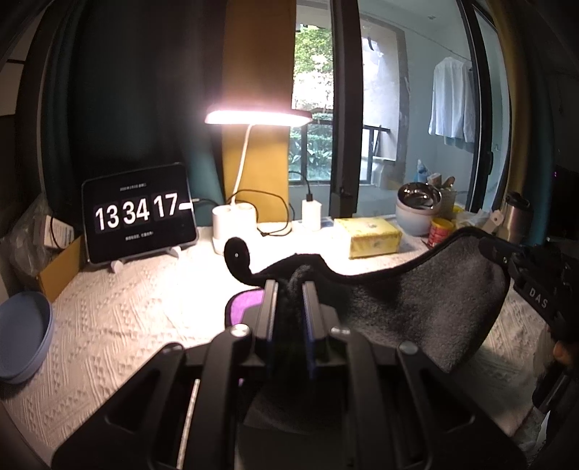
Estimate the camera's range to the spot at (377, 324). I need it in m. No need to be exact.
0.13 meters
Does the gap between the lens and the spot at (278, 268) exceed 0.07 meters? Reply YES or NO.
YES
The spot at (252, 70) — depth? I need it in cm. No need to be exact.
34 centimeters
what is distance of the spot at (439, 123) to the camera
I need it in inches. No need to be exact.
56 inches
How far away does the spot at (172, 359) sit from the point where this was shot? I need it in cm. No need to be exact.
6 centimeters
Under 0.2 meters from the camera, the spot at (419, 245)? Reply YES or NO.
NO
